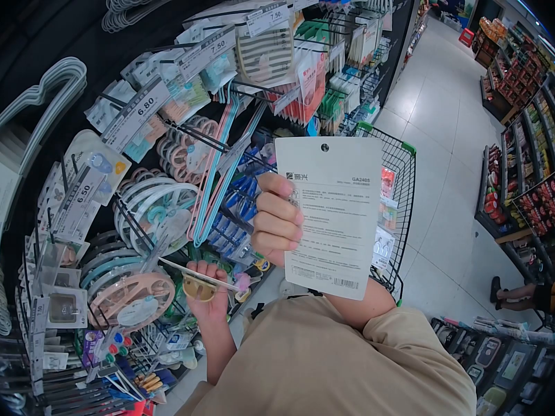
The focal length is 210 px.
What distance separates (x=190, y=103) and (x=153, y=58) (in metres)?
0.148

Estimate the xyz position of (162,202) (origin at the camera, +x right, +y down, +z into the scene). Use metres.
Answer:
(-0.340, -0.017, 0.567)

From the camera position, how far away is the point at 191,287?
11.77 inches

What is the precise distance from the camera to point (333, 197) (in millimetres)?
199

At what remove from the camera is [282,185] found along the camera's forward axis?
209 millimetres

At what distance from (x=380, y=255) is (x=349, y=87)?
0.826 m

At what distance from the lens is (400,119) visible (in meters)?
1.903

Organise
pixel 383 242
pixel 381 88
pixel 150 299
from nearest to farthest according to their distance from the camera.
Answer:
pixel 150 299
pixel 383 242
pixel 381 88

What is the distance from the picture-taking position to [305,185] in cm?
21.0

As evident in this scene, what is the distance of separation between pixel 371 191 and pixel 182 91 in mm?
431

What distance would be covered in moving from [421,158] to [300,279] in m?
2.107

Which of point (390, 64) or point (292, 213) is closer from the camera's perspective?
point (292, 213)

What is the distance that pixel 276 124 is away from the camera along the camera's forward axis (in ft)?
3.672

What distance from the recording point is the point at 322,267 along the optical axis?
231 mm

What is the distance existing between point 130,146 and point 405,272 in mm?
1878

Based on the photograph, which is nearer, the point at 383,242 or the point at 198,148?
the point at 198,148

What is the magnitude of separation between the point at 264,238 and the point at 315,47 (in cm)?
64.7

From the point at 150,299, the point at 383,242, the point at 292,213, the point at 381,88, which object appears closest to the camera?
the point at 292,213

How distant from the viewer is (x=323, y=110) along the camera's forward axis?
3.047 ft

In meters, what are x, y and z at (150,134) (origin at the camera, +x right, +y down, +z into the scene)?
(-0.297, -0.174, 0.416)

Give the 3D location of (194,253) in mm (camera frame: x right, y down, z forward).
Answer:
(-356, 195, 849)

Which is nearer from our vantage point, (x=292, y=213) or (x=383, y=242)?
(x=292, y=213)

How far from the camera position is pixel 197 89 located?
0.403 metres
